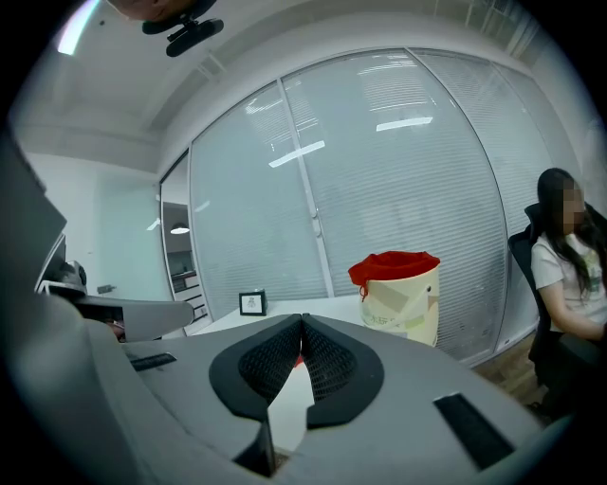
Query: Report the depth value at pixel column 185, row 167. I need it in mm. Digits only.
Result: 1198
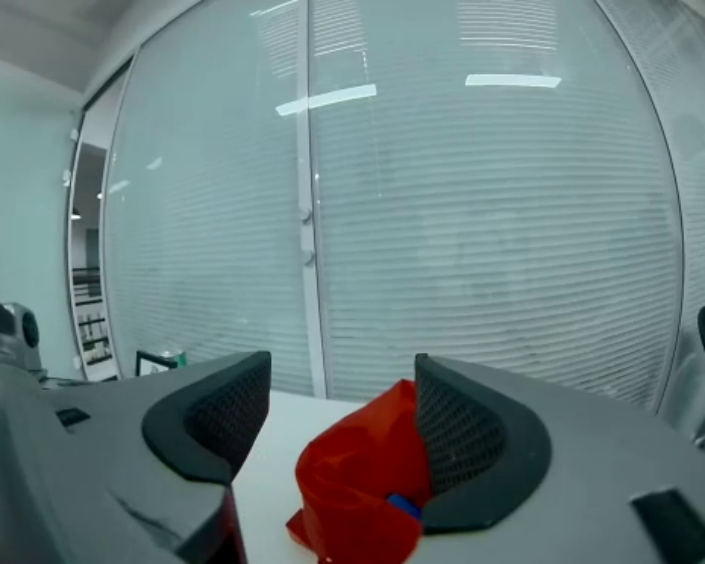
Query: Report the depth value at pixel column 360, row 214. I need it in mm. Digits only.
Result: 455
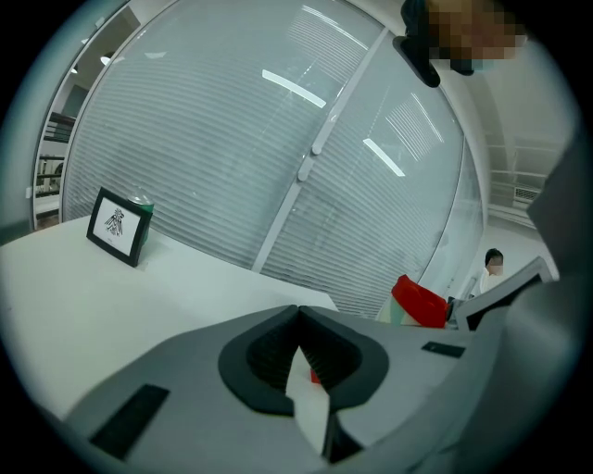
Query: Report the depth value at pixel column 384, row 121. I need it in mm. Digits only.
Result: 410
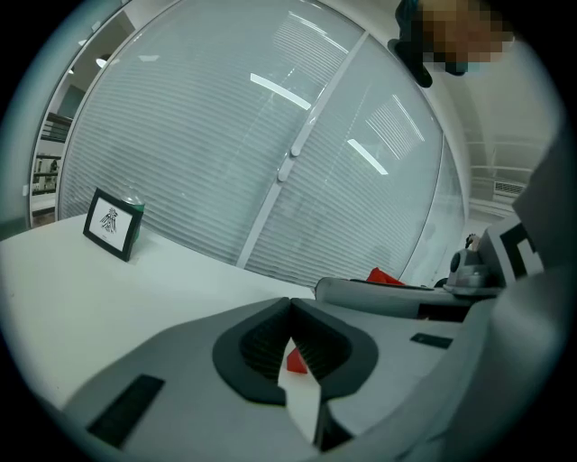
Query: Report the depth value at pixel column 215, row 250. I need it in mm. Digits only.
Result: 422
